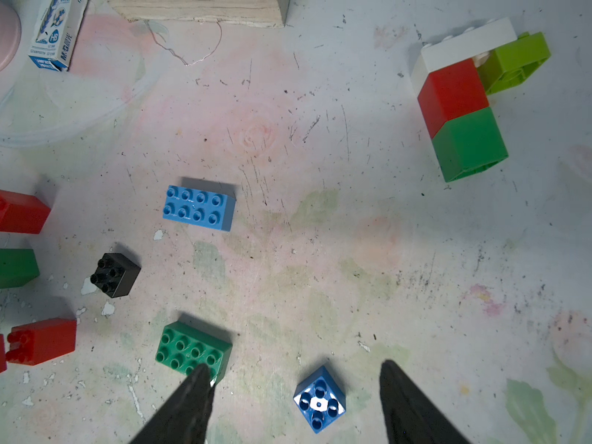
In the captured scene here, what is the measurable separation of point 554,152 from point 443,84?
0.350 ft

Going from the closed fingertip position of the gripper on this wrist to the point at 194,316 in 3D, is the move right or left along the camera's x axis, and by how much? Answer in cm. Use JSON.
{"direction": "left", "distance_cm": 10.1}

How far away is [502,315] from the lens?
20.3 cm

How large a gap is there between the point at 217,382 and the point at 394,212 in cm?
21.7

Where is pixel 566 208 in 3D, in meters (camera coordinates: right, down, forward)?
(0.214, -0.010, 0.204)

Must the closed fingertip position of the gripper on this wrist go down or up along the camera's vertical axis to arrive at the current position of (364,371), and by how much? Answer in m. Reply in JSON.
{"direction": "down", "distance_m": 0.068}

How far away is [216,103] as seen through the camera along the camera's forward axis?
27.3 centimetres

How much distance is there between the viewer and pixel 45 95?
323 millimetres

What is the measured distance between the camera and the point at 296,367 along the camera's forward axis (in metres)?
0.225

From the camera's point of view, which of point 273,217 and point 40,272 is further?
point 40,272

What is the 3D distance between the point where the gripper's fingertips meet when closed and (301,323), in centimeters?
14.0

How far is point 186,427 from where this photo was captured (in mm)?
71

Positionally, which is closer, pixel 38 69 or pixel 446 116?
pixel 446 116

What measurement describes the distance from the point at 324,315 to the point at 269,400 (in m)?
0.090

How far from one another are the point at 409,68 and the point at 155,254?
1.003ft

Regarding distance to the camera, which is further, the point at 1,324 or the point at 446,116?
the point at 1,324

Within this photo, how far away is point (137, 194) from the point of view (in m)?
0.278

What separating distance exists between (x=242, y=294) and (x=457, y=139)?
219 mm

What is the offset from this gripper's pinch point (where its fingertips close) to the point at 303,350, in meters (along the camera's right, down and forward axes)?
(0.008, 0.056, 0.132)

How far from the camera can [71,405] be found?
0.858 feet

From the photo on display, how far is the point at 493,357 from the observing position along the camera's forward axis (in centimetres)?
20.0

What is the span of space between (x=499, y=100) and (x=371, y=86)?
107 mm

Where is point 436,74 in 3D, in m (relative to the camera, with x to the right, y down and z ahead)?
(0.109, -0.107, 0.202)

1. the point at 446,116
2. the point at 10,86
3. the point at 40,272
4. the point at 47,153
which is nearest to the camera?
the point at 446,116

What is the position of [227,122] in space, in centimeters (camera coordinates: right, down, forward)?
(-7.3, -9.8, 26.8)

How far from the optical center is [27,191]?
0.310m

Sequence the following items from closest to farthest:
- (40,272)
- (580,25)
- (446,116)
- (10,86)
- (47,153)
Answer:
1. (446,116)
2. (580,25)
3. (40,272)
4. (47,153)
5. (10,86)
